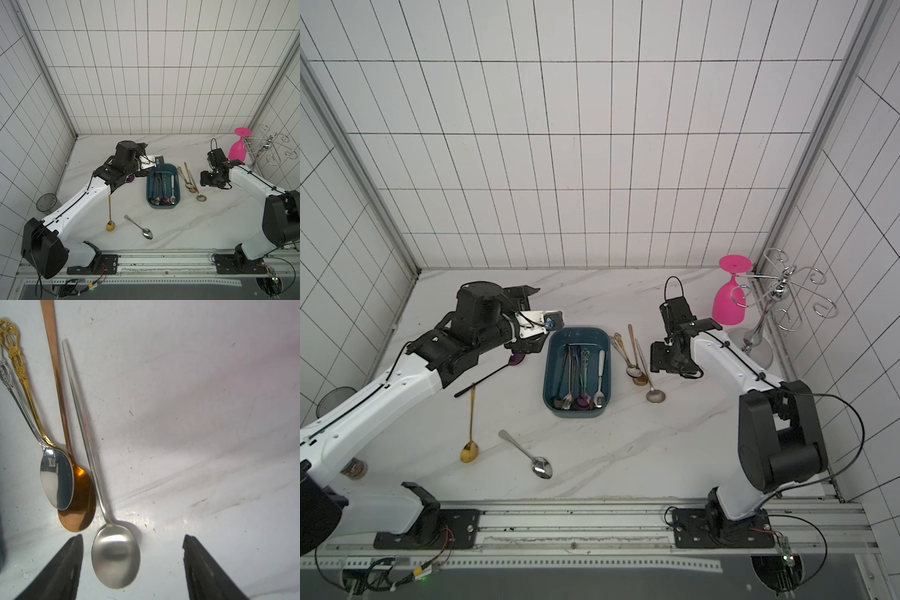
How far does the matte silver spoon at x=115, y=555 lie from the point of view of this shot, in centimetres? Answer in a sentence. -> The z-distance from the camera to the matte silver spoon at x=115, y=555 is 16.3 centimetres.
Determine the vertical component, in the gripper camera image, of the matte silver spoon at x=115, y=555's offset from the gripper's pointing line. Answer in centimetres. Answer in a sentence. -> The up/down move of the end effector in its own frame that lines it up with the matte silver spoon at x=115, y=555 is 7.1 centimetres down.
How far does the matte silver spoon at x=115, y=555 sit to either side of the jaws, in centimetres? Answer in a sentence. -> The lateral shift required before the jaws line up with the matte silver spoon at x=115, y=555 is 1.7 centimetres to the left.
